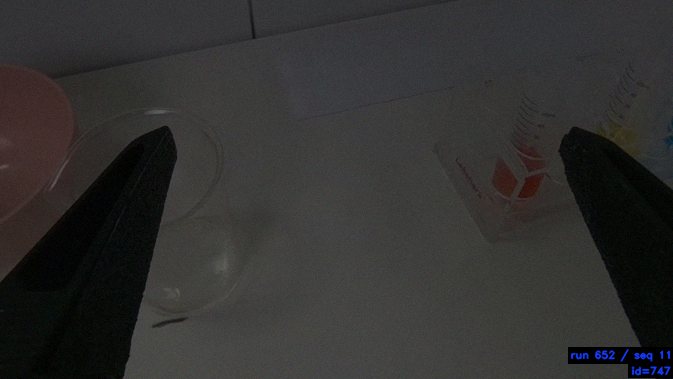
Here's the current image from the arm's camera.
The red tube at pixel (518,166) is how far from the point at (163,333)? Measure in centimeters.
23.7 cm

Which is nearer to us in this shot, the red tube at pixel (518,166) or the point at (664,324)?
the point at (664,324)

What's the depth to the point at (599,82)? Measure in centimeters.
42.6 cm

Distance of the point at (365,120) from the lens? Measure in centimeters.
40.3 cm

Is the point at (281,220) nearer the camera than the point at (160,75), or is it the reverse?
the point at (281,220)

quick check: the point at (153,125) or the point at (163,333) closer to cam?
the point at (153,125)

